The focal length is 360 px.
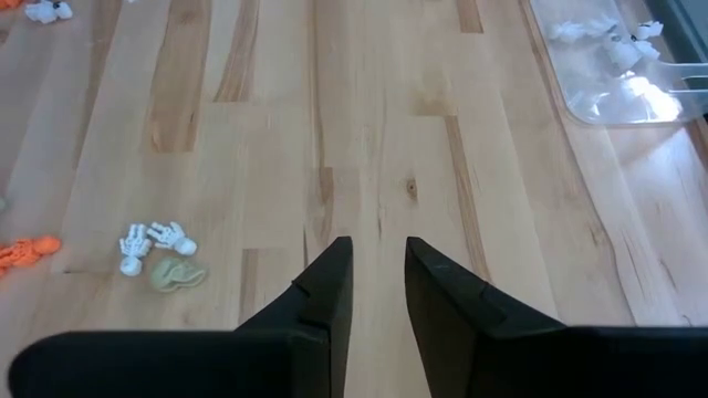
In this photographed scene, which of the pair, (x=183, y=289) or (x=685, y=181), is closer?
(x=183, y=289)

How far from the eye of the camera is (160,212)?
10.42 inches

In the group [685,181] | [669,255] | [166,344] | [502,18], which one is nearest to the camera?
[166,344]

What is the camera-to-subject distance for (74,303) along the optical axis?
23.7 cm

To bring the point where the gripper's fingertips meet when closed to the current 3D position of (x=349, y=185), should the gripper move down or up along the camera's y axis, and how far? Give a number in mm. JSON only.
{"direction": "up", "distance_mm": 27}

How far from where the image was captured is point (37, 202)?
26.3 centimetres

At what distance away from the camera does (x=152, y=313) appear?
23.8cm

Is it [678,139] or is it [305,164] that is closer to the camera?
[305,164]

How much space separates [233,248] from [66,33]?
0.872ft

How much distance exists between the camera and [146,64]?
12.48 inches

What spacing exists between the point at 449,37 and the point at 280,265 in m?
0.266

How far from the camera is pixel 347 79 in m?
0.321

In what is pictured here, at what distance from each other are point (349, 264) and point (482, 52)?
0.323 meters

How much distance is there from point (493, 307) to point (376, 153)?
0.234m

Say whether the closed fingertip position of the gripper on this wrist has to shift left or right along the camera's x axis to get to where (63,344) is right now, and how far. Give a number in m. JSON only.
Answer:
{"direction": "left", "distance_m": 0.038}

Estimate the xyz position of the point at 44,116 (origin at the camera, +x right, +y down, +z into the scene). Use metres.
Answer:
(-0.250, -0.065, 0.291)

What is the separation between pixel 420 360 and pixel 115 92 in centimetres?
32.2

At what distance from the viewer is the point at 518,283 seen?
0.256 m

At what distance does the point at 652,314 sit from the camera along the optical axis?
25.2 centimetres

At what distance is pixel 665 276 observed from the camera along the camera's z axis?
0.263 meters

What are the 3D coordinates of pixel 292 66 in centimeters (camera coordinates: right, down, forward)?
(-5.2, -11.6, 32.4)

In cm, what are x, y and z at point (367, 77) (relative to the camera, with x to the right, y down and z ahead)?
(1.5, -10.6, 32.2)

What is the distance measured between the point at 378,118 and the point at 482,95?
0.322 feet

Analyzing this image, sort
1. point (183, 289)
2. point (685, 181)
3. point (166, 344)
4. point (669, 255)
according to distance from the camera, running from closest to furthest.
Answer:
point (166, 344) → point (183, 289) → point (669, 255) → point (685, 181)

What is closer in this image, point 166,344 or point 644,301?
point 166,344

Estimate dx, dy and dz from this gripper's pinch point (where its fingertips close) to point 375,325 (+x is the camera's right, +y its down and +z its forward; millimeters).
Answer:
(6, 68, 132)

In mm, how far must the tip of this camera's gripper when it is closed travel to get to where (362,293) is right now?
148
